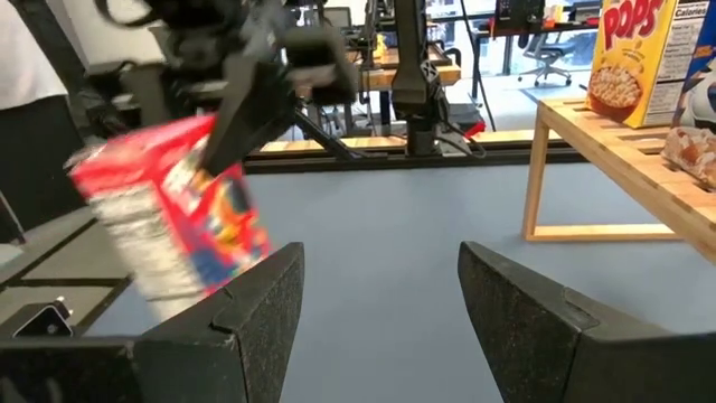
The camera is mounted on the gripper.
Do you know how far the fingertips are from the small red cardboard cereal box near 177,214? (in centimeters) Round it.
12 centimeters.
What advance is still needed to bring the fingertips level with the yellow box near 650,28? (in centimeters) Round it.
18 centimeters.
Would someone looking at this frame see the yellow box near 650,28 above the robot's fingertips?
Yes.
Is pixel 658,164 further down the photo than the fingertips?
No.
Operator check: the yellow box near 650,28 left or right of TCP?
Right.
